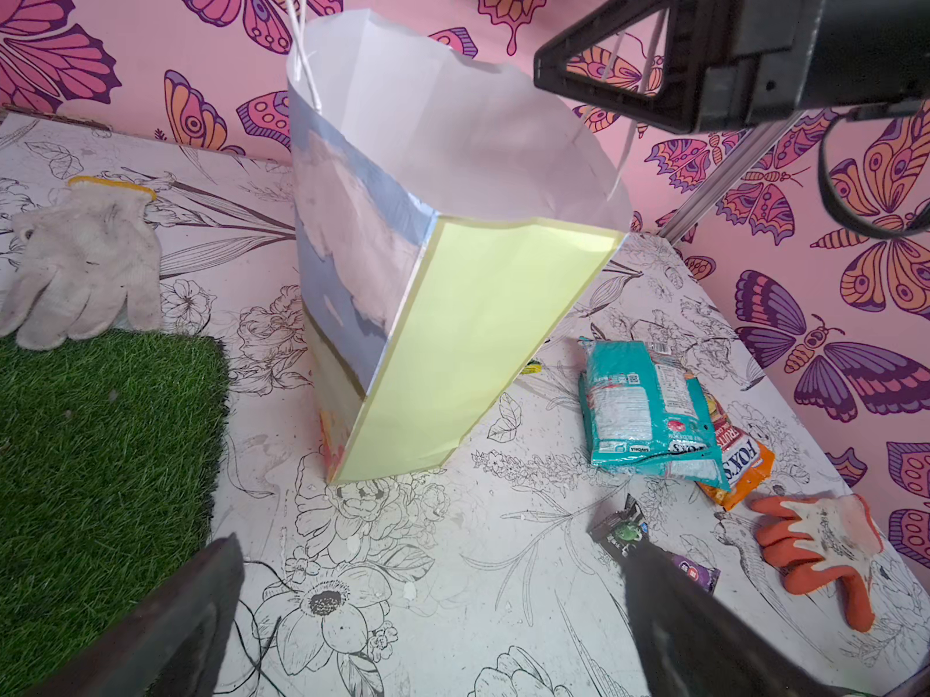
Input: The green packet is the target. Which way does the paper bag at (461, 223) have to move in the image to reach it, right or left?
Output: right
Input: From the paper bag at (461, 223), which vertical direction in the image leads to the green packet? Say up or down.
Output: down
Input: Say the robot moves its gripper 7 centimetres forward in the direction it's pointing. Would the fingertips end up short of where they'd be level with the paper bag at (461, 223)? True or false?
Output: True
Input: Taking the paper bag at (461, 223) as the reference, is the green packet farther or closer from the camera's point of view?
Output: farther
